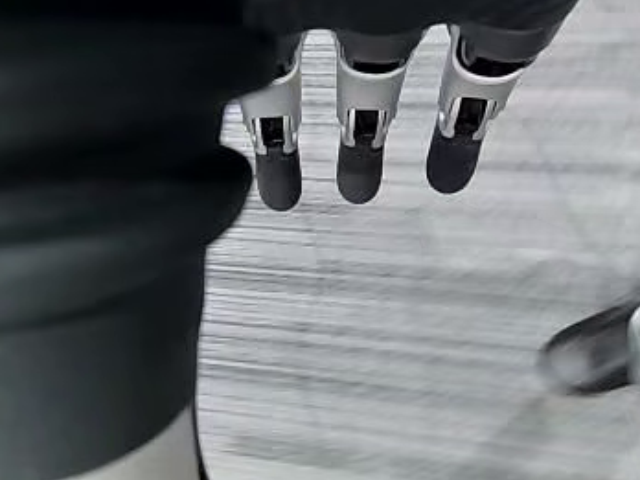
What distance separates the spot at pixel (468,335) from the spot at pixel (355,473) (millimeters)? A rough figure will do. Write numbers in words.
Answer:
one hundred seventy-seven millimetres
How far does the camera sit from the spot at pixel (468,335) (millimeters)? A rough figure will do. Write numbers in words.
Answer:
five hundred forty-three millimetres
Distance of the spot at pixel (618,56) from camera < 200 millimetres?
Answer:
no
